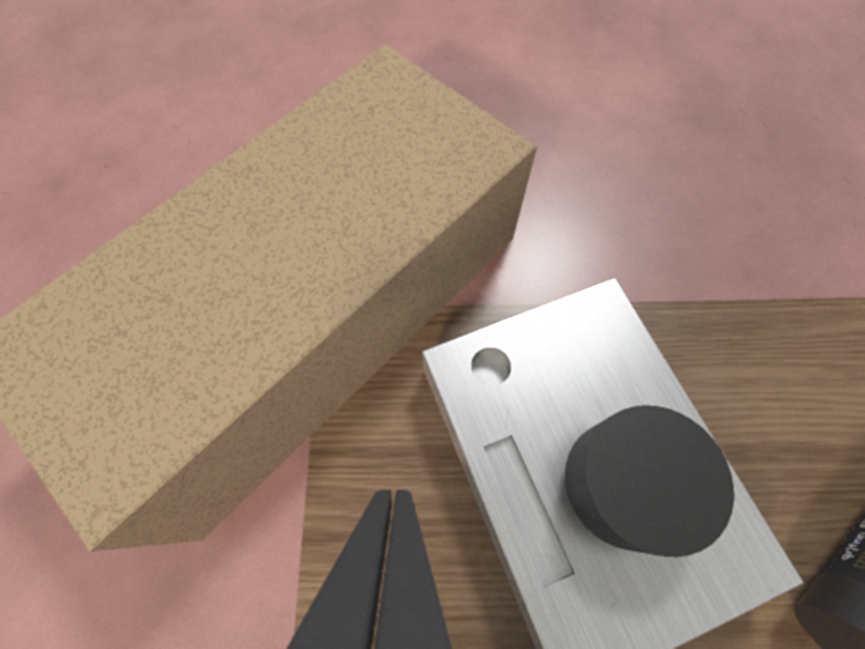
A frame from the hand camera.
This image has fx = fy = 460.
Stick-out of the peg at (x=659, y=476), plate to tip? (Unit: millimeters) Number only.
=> 27
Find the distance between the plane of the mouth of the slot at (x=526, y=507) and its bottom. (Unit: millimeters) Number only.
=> 3
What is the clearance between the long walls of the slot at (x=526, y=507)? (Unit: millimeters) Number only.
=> 12
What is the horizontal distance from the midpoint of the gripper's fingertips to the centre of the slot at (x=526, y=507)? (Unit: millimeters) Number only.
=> 42
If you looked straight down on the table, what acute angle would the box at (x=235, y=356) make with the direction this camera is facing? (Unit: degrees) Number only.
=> 46
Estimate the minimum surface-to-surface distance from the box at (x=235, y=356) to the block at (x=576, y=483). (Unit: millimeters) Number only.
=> 16
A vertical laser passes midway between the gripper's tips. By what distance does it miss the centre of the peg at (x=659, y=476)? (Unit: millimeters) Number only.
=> 79
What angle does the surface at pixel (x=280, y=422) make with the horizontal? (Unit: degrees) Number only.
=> 90
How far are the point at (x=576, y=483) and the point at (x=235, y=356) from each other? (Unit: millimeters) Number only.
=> 120
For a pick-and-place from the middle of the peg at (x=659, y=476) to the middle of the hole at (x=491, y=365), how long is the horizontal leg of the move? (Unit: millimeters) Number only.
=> 65
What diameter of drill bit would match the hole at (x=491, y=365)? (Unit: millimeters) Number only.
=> 17
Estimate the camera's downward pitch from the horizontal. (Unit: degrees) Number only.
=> 67
